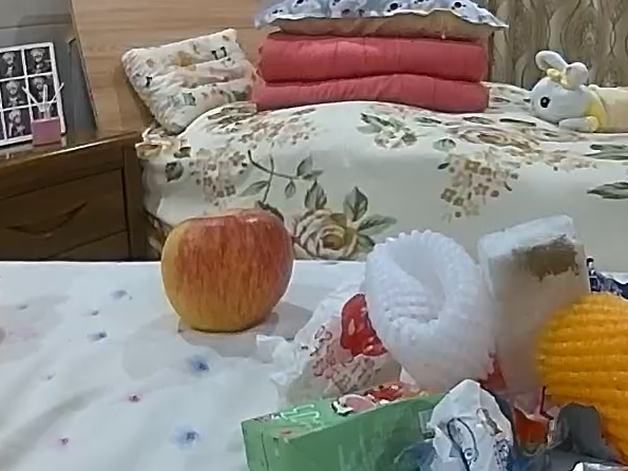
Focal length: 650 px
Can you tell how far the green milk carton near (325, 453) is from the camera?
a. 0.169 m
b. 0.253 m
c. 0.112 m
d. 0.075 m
b
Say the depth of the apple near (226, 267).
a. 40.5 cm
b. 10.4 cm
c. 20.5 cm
a
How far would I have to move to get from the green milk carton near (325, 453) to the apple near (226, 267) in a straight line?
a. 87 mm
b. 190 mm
b
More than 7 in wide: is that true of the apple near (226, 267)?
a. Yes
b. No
b
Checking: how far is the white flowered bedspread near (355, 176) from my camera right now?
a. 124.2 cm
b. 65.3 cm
a
